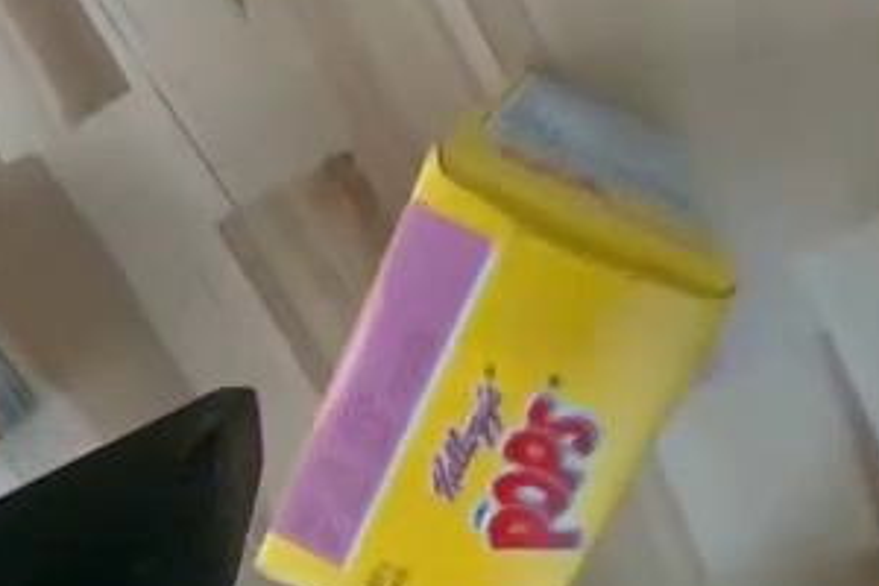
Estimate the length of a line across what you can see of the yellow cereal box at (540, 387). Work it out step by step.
True size ~ 4.3 cm
Edge pixels: (364, 309), (653, 437)
Apparent size = sqrt((653 - 364)**2 + (437 - 309)**2) = 316 px
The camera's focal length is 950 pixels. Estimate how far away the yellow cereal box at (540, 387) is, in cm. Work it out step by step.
Distance = focal length * true size / apparent size = 950 * 4.3 / 316 = 12.9 cm
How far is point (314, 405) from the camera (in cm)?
26.7
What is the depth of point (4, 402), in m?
0.271
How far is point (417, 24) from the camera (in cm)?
23.7
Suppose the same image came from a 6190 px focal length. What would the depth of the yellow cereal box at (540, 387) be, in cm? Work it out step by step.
Distance = focal length * true size / apparent size = 6190 * 4.3 / 316 = 84.2 cm
